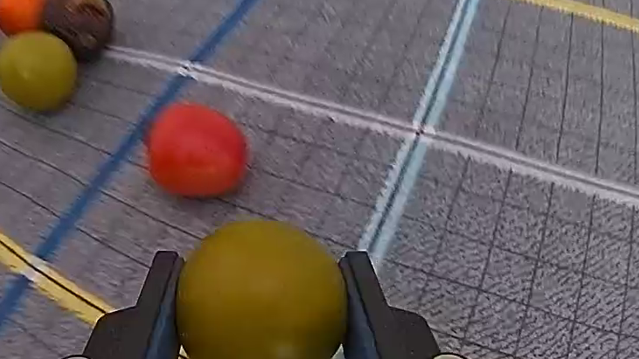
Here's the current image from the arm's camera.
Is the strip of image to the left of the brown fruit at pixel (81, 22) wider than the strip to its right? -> no
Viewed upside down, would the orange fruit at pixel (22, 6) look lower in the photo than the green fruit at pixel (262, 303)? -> yes
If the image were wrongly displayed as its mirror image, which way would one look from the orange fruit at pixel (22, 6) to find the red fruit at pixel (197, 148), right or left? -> left
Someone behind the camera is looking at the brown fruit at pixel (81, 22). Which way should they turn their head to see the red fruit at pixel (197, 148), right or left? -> right
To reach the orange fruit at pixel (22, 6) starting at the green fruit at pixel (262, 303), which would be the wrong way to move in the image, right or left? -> right
